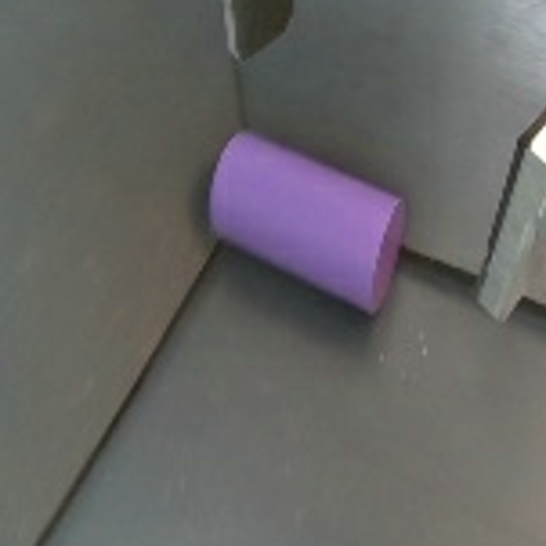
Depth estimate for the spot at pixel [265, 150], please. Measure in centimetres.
31.9 cm
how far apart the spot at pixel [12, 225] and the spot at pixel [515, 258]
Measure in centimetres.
23.5 cm
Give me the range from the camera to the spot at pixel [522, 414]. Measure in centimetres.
28.0 cm
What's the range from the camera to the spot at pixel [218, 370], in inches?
12.2 in
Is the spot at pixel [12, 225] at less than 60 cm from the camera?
yes
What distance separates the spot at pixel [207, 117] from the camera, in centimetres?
34.8 cm
